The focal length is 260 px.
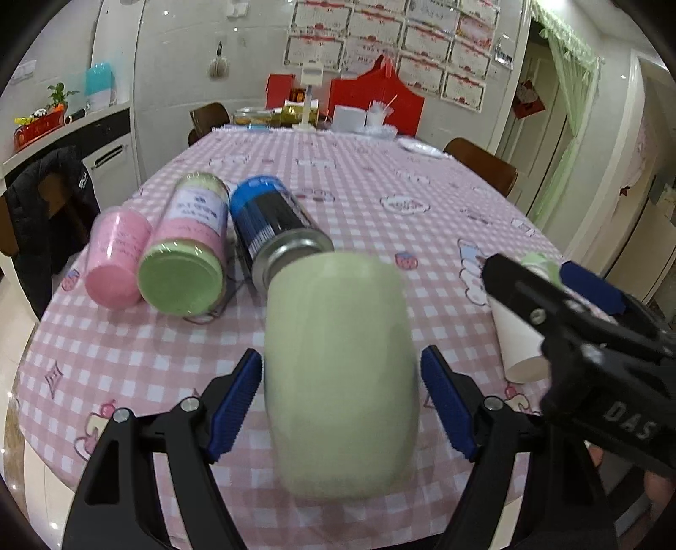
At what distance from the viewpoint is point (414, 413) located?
107mm

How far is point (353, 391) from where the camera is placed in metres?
0.097

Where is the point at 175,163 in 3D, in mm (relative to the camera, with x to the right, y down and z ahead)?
(-328, -238, 404)

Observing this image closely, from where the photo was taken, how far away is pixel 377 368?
0.103 m

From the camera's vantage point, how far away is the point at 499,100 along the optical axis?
1062 mm

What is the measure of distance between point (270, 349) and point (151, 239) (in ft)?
0.401

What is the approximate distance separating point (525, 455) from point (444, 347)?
12.1 cm

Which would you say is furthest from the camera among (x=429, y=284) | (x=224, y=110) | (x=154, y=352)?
(x=224, y=110)

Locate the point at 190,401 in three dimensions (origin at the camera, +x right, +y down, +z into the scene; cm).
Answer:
(-5.0, 3.9, 7.0)

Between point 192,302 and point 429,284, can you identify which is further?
point 429,284

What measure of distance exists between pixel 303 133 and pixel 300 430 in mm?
788

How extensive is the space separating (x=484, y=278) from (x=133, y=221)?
0.258 meters

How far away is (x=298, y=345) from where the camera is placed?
0.343 ft

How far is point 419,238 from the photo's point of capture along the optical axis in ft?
1.058

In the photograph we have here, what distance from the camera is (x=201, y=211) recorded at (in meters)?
0.174

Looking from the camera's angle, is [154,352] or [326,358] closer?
[326,358]

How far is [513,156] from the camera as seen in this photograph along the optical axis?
69.99 inches

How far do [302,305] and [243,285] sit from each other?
0.124m

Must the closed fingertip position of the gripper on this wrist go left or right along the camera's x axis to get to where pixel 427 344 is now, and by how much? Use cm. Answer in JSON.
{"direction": "right", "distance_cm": 7.1}

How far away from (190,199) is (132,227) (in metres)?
0.061

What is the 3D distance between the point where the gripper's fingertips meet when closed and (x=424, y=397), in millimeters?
82

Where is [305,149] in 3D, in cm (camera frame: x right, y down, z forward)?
(-8.0, -31.4, 55.2)

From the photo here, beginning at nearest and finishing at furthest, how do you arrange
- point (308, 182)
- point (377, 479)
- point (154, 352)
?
point (377, 479)
point (154, 352)
point (308, 182)

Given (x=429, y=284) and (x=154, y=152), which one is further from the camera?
(x=154, y=152)

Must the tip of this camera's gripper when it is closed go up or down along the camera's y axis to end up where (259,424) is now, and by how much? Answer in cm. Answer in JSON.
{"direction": "down", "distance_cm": 4.9}

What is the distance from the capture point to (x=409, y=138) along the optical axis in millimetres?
962

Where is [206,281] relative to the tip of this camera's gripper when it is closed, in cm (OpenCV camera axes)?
(-9.0, -3.6, 3.1)
